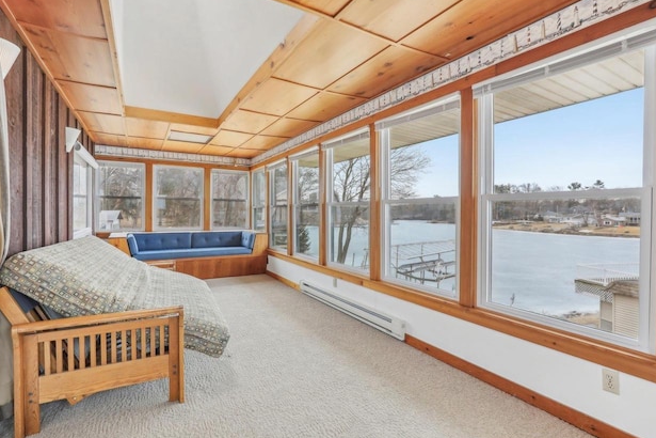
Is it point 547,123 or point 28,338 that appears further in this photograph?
point 547,123

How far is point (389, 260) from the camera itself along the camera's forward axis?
326 cm

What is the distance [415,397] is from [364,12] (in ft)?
7.72

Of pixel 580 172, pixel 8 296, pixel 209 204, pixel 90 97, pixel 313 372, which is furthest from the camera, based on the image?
pixel 209 204

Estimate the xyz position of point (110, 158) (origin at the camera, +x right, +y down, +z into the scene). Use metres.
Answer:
(-3.89, -1.08, 5.54)

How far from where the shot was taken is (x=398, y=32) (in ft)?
6.54

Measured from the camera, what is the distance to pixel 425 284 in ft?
9.39

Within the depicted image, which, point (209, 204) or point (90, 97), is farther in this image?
point (209, 204)

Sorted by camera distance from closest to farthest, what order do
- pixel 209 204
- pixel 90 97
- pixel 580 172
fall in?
pixel 580 172 → pixel 90 97 → pixel 209 204

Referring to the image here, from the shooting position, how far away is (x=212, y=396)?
1985 millimetres

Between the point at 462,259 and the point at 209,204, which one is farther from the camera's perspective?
the point at 209,204

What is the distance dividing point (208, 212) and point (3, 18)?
4736mm

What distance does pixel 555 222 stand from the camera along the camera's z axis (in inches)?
79.3

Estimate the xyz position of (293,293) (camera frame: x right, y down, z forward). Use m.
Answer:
(-0.49, 1.06, 4.48)

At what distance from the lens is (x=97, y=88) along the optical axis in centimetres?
288

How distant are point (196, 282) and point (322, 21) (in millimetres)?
2487

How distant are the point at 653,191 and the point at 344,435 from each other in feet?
6.48

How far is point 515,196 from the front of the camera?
2157 millimetres

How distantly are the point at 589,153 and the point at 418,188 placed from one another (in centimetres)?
130

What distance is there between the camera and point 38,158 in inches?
95.6

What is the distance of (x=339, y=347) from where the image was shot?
271cm

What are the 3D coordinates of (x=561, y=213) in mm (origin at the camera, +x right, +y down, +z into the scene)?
(1458, -38, 1974)

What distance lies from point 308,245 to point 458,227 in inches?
106
